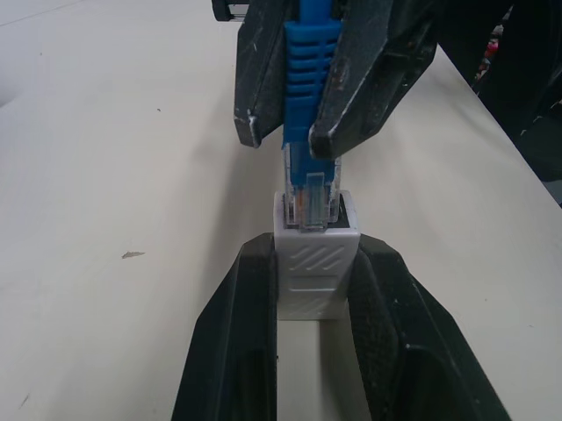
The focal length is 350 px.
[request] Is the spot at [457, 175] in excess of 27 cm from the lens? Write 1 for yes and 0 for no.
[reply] 0
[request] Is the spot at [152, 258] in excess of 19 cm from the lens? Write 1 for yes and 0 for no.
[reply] 0
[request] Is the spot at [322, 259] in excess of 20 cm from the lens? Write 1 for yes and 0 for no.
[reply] 0
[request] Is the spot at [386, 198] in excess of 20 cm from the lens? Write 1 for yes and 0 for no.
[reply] 0
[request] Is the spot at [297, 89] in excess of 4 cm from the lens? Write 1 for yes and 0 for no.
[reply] 1
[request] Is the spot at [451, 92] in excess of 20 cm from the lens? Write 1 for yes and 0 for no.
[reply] 1
